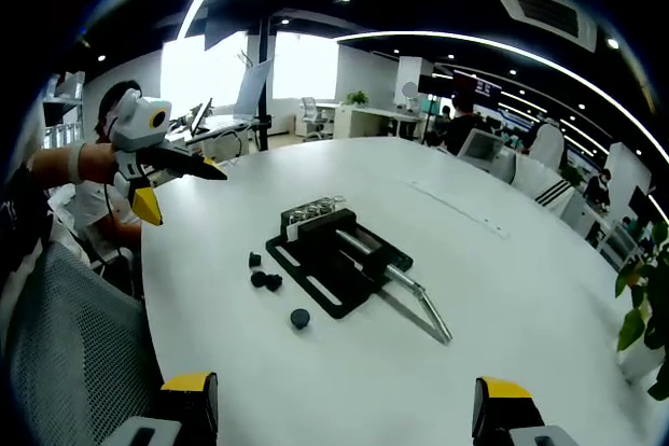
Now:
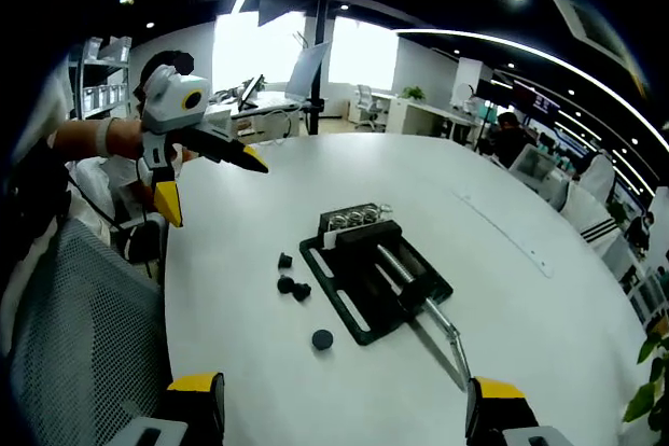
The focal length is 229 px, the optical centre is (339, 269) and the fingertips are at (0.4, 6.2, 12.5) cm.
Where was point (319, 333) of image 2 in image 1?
[295, 312]
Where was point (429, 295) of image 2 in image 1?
[389, 262]
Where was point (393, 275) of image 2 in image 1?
[354, 253]
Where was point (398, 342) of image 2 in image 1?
[370, 310]
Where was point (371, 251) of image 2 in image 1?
[331, 238]
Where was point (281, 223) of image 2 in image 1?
[245, 228]
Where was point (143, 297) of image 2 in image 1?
[126, 313]
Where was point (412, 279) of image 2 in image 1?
[370, 251]
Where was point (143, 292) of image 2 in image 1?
[125, 308]
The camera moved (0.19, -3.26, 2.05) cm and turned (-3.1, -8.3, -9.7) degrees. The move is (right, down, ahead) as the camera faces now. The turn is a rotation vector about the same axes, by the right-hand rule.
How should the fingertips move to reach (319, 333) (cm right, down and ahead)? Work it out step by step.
In image 1: (295, 312)
Lens distortion: small
Corrected for the turn = (295, 312) rotated by (3.1, 8.3, 9.7) degrees = (323, 294)
Disparity in y = 294 - 333 = -39 px
Pixels from centre = 294 - 269 = 25 px
Depth = (focal length * move down - pixels from centre * move ahead) / disparity = (229 * (-3.26) - 25 * 2.05) / (-39) = (-746.54 - 51.25) / (-39) = -797.79 / (-39) = 20.5 cm
Right of the camera ≈ -1.9 cm
Down from the camera ≈ 5.9 cm
Offset = (right, down, depth) - fingertips = (-1.9, 5.9, 20.5) - (0.4, 6.2, 12.5) = (-2.3, -0.3, 8.0) cm
Between the fingers? no
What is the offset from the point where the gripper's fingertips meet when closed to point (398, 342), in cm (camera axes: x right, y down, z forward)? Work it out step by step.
In image 1: (370, 310)
Lens distortion: too large to triangulate
Depth by eye ≈ 21.1 cm
Right of the camera ≈ 5.7 cm
Down from the camera ≈ 7.0 cm
Offset = (right, down, depth) - fingertips = (5.7, 7.0, 21.1) - (0.4, 6.2, 12.5) = (5.3, 0.8, 8.6) cm
Between the fingers? no
